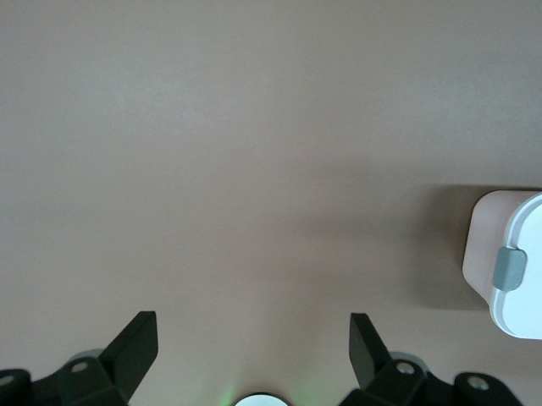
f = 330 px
Could you estimate how far the box at (508, 263) is from the camera (m)? No need to be exact. Number only. Answer: 0.47
Could you estimate how far pixel (485, 51) is from the camera (m)? No need to be exact. Number only. Answer: 0.56
Could you estimate how far pixel (230, 18) is from the camera (m)? No need to be exact. Number only. Answer: 0.55
Could you estimate how far pixel (434, 317) is from the camera (m)? No need to be exact. Number only. Answer: 0.68
Could you estimate how far pixel (331, 27) is from the camera (m)? No need to be exact. Number only. Answer: 0.55
